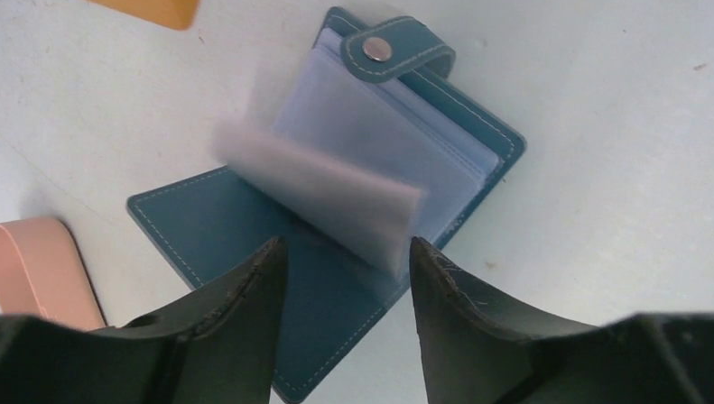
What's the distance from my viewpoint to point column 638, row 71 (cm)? 12.5 centimetres
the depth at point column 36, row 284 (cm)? 31.6 centimetres
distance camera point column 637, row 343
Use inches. 1.3 inches
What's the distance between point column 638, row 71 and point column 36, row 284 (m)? 0.420 metres
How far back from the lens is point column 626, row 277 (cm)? 13.9 centimetres
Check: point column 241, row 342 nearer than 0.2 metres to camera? yes
